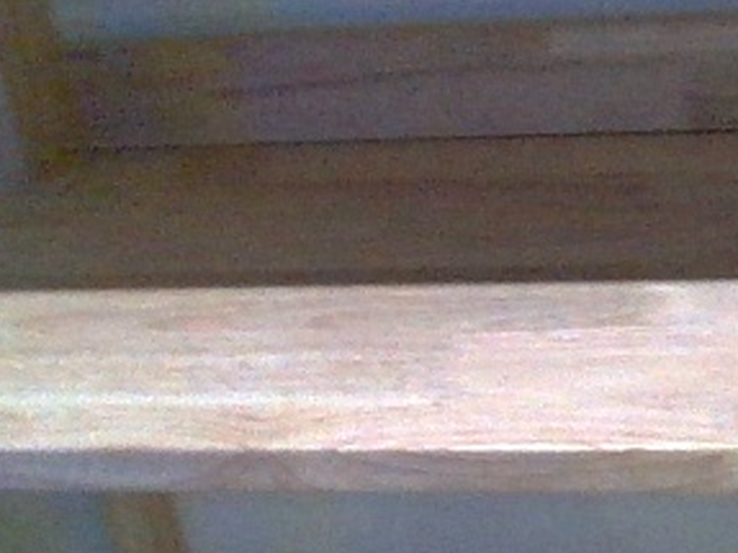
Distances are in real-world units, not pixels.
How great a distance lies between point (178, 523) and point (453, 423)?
1.479ft

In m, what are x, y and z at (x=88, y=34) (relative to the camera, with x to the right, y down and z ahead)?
(-0.149, -0.128, 0.586)

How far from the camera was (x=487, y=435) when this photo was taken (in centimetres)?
29.8

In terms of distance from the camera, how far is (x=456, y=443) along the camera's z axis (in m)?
0.296

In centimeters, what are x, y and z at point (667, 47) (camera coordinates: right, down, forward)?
(14.8, -11.2, 51.3)

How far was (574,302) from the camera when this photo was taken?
0.371 meters

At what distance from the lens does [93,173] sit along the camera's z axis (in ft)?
1.814

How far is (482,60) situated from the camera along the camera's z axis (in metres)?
0.530

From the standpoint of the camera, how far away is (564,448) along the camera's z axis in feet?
0.948

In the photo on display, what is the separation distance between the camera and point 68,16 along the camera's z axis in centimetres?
58.3

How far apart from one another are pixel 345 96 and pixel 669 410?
0.980ft

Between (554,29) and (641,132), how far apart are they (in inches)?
2.69

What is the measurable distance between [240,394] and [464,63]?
261mm

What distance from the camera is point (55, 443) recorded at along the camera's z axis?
318 millimetres

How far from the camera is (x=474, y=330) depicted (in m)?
0.358

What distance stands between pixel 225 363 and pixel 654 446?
0.149 m

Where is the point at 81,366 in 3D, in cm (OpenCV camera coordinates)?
(-9.9, 3.2, 36.1)
